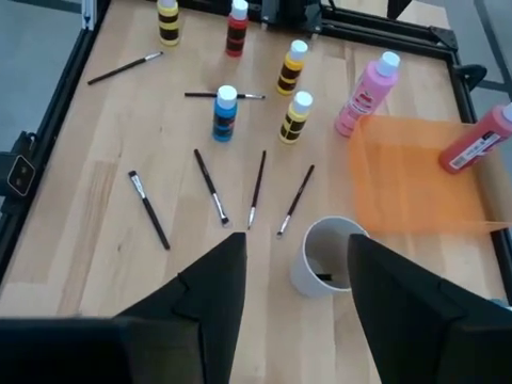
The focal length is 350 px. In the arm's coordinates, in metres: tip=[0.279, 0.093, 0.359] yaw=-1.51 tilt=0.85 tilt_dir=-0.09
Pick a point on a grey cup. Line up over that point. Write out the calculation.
Grey cup: pixel (323, 256)
Where the gripper would land: (227, 339)
Error right in the picture ~ 0.125 m
Error up in the picture ~ 0.107 m
Picture right, in the arm's axes = (cos(yaw), sin(yaw)) = (cos(-1.51), sin(-1.51)) = (0.061, -0.998)
Picture up, in the arm's axes = (-sin(yaw), cos(yaw)) = (0.998, 0.061)
Move = error right * picture right + error up * picture up = 0.125 * (0.061, -0.998) + 0.107 * (0.998, 0.061) = (0.114, -0.118) m
New position = tip + move = (0.279, 0.093) + (0.114, -0.118) = (0.393, -0.025) m
Distance to move = sqrt(0.114**2 + (-0.118)**2) = 0.164 m
Lined up already (within 0.02 m)? 0.164 >= 0.02, so no
